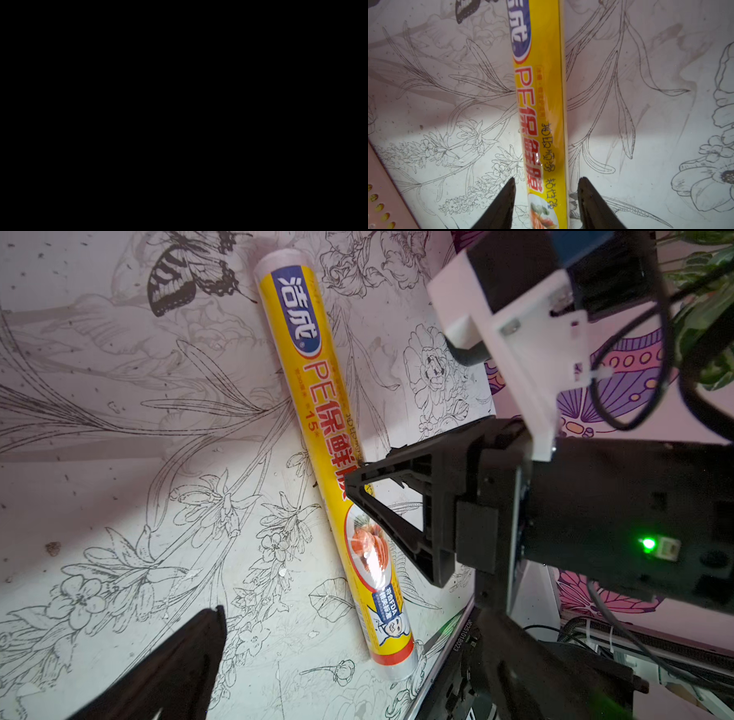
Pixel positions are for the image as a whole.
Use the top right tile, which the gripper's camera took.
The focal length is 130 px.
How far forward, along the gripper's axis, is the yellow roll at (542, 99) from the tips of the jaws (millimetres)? 19
